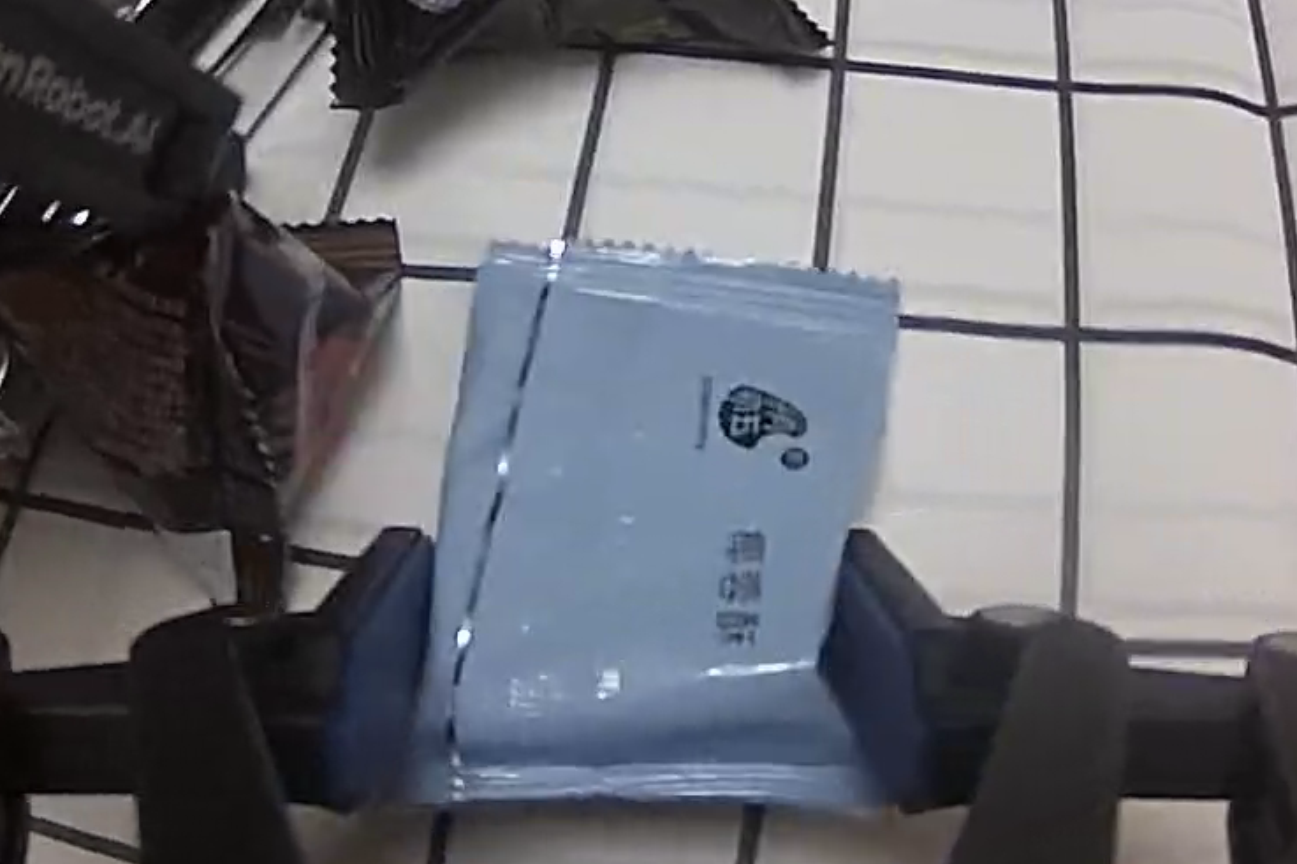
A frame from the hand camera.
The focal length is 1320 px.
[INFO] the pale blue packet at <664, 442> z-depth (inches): 6
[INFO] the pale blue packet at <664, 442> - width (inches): 2
